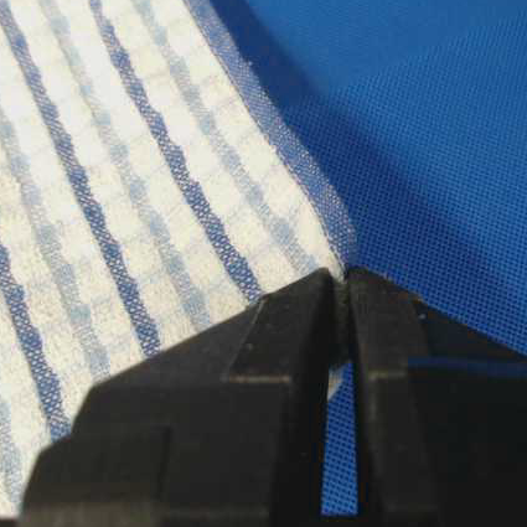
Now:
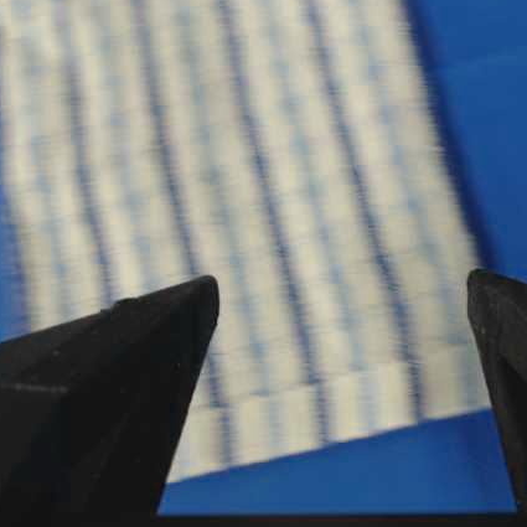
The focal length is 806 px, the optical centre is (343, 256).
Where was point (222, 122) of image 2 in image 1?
out of view
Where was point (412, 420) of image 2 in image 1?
out of view
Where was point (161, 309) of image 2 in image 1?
on the gripper
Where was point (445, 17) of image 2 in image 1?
out of view
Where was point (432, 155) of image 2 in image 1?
out of view
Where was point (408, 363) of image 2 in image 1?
out of view
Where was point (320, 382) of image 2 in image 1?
out of view
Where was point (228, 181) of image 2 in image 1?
out of view
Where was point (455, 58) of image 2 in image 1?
out of view
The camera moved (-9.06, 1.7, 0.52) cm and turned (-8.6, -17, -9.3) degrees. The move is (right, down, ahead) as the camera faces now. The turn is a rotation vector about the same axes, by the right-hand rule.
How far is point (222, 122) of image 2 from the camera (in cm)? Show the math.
Match in image 1: out of view, so can't triangulate
Depth by eye ≈ 23.8 cm
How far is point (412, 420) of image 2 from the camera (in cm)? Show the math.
Match in image 1: out of view, so can't triangulate
Depth by eye ≈ 21.0 cm
